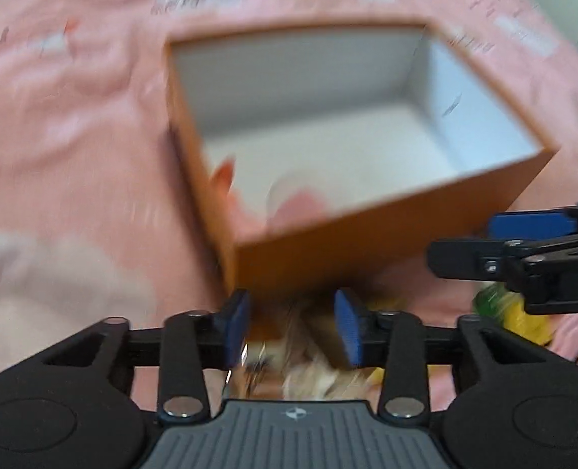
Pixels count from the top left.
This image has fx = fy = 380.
<question>Which object has the greater depth, the open orange box near column 390, row 244 or the point at column 204, row 140? Tell me briefly.</question>
<answer>Probably the point at column 204, row 140.</answer>
<question>Which object has the greater depth, the pink bedspread near column 41, row 123 or the point at column 441, row 44? Tell me briefly.</question>
<answer>Probably the point at column 441, row 44.</answer>
<question>Which object has the greater depth, the point at column 221, row 174 or the point at column 306, row 138? Tell me briefly.</question>
<answer>Probably the point at column 306, row 138.</answer>
<question>Which object has the greater depth, the point at column 175, row 294 or the point at column 137, row 134? Tell me briefly.</question>
<answer>Probably the point at column 137, row 134.</answer>
